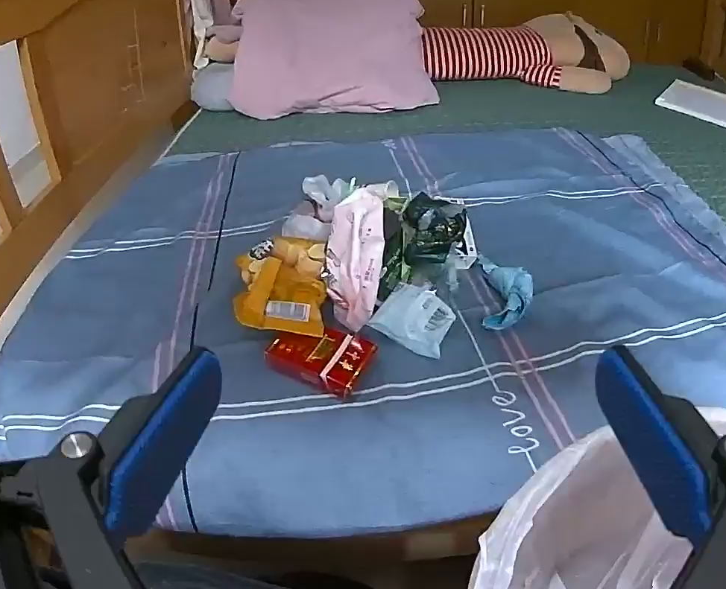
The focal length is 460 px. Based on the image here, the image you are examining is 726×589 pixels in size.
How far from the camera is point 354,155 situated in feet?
2.588

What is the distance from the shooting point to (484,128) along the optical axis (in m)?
0.873

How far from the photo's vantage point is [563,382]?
0.398 m

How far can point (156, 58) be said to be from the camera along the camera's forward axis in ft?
2.848

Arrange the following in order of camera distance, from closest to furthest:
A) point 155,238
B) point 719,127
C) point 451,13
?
point 155,238 < point 719,127 < point 451,13

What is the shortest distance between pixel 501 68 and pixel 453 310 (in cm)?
94.0

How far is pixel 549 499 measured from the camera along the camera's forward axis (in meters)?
0.280

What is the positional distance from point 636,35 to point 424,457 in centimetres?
178.5

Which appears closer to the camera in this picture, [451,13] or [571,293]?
[571,293]

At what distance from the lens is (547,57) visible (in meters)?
1.087

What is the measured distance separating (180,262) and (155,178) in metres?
0.297

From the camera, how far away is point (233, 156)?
811 mm

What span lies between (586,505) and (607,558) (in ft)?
0.324

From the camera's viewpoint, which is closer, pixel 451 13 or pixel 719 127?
pixel 719 127

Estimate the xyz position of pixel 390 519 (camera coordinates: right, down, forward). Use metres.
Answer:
(0.017, 0.177, 0.328)

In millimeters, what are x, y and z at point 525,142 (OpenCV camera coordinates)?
(309, -285, 798)

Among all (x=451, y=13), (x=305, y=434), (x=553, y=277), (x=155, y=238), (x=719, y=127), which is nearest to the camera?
(x=305, y=434)

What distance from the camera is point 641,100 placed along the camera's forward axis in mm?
1012

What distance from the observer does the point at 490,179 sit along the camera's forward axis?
0.695m

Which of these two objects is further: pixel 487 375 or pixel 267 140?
pixel 267 140

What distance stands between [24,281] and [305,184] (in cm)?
42.2

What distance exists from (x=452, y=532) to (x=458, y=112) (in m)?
0.873

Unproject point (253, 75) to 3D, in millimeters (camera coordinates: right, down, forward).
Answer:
(-260, -489, 940)
